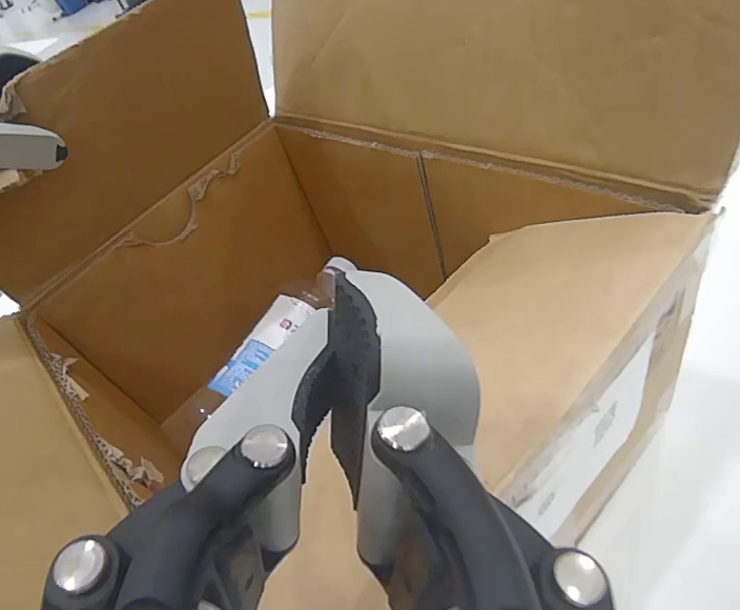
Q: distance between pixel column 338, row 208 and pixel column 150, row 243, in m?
About 0.146 m.
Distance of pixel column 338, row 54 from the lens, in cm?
31.9 cm or so.
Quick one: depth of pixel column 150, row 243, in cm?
That's 34.7 cm.
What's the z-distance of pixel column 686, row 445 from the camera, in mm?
297 mm from the camera.
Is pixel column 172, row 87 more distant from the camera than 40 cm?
No
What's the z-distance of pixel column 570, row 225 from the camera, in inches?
9.8 in, roughly.
